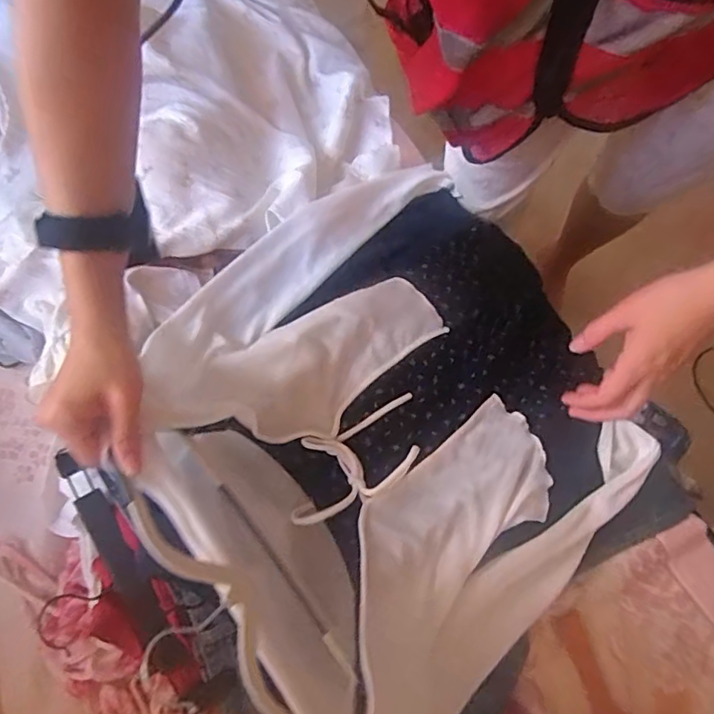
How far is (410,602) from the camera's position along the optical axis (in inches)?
19.25

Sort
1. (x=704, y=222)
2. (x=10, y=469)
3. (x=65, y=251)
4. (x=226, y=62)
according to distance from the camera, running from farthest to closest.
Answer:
(x=704, y=222), (x=226, y=62), (x=10, y=469), (x=65, y=251)

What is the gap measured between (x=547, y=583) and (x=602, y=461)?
0.490 feet

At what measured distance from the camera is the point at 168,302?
24.38 inches

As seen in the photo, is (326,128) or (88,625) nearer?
(88,625)

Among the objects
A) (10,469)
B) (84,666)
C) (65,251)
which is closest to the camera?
(65,251)

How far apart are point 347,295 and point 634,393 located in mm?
295

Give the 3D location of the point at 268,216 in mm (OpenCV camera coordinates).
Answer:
(-105, -163, 635)

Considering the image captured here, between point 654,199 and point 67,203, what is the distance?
73.5 centimetres

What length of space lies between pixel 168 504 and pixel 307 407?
6.88 inches

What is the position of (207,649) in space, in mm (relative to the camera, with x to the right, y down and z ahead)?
(-142, 277, 480)

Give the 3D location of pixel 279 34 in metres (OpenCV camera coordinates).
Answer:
(-0.109, -0.437, 0.755)

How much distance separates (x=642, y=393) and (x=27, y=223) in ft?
2.15

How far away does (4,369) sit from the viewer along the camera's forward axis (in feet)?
2.01

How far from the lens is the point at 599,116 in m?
0.54

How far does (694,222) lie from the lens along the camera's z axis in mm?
1419

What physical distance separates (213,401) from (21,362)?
30.3 centimetres

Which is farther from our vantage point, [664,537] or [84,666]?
[664,537]

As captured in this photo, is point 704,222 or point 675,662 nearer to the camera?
point 675,662

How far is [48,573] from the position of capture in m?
0.55

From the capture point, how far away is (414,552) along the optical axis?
19.87 inches

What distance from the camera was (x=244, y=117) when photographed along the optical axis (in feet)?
2.32

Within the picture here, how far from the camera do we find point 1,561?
53.6 cm
